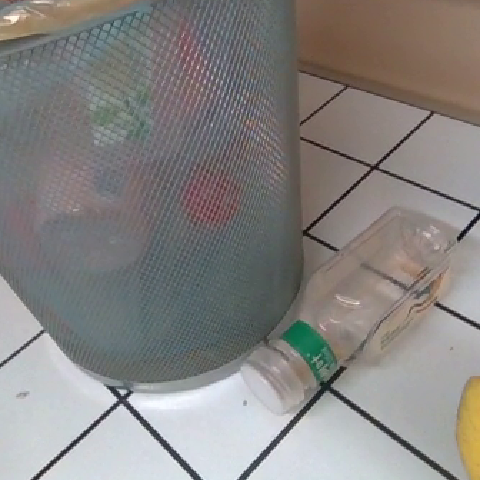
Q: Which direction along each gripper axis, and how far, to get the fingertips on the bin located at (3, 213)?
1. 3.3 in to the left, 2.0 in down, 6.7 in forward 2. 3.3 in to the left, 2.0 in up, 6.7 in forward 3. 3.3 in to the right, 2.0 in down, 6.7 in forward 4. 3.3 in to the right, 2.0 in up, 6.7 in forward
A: 1
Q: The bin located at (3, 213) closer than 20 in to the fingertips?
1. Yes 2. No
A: 1
